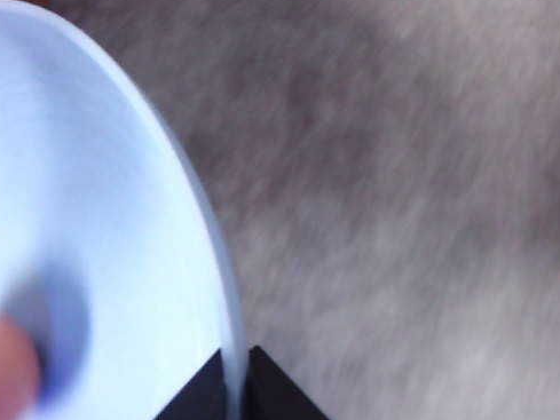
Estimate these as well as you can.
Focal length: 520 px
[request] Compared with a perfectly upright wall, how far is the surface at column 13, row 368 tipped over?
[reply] Roughly 1 degree.
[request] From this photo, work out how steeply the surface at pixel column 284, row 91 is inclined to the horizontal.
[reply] Roughly 0 degrees.
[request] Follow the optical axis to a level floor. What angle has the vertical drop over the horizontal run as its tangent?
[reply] Roughly 61 degrees.
